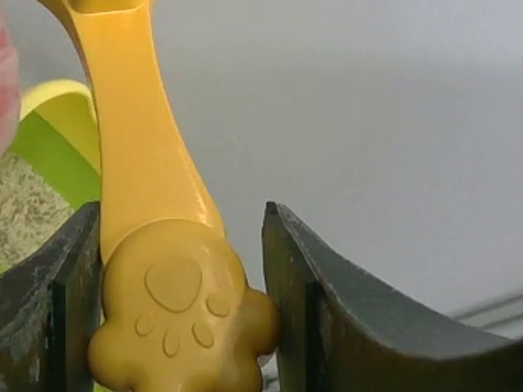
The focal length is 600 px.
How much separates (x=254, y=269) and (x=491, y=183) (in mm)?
316

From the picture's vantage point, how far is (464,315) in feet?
2.67

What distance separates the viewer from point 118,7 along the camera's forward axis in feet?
0.50

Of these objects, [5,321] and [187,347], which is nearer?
[5,321]

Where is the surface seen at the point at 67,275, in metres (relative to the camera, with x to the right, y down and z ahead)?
(-0.033, 0.014, 0.099)

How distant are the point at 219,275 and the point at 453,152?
62.7 centimetres

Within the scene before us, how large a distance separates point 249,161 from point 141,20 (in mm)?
580

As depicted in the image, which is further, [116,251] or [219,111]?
[219,111]

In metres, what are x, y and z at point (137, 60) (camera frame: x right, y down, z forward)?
(-0.032, -0.035, 0.149)

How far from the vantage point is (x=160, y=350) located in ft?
0.37

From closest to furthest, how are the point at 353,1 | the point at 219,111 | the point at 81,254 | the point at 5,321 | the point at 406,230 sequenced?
the point at 5,321 < the point at 81,254 < the point at 353,1 < the point at 219,111 < the point at 406,230

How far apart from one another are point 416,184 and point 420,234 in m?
0.07

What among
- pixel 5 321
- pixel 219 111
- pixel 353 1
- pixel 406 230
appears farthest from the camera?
pixel 406 230

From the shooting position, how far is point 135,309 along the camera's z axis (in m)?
0.11

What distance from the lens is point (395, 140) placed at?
0.70m

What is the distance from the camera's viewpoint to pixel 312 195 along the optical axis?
2.465ft

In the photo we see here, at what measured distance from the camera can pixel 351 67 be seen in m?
0.66

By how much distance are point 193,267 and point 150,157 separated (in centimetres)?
3.1

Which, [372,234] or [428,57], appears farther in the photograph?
[372,234]

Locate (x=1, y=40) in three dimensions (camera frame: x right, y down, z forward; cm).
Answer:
(-15.9, -9.5, 34.1)

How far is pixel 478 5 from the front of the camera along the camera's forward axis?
0.61m

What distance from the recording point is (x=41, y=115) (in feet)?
1.79

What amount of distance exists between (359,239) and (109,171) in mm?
668
